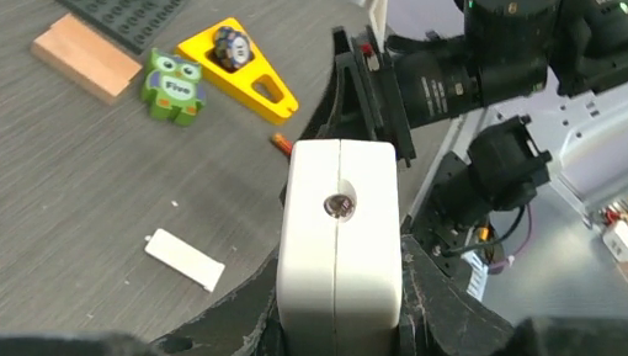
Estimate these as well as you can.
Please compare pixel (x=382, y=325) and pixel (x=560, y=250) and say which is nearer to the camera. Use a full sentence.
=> From the camera's viewpoint, the closer of pixel (x=382, y=325) and pixel (x=560, y=250) is pixel (x=382, y=325).
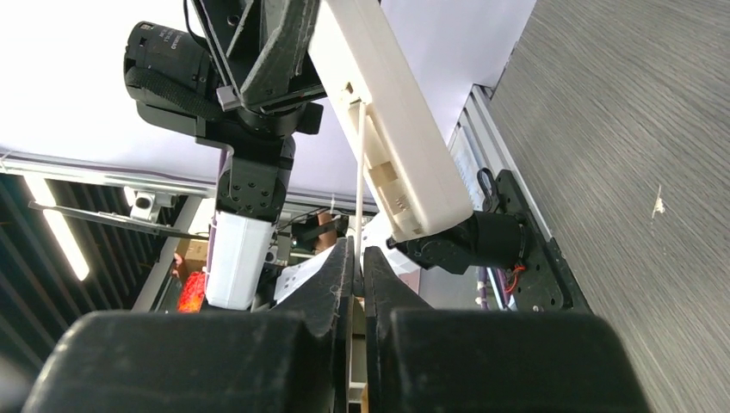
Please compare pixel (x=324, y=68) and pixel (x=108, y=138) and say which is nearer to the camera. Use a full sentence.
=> From the camera's viewpoint, the closer of pixel (x=324, y=68) and pixel (x=108, y=138) is pixel (x=324, y=68).
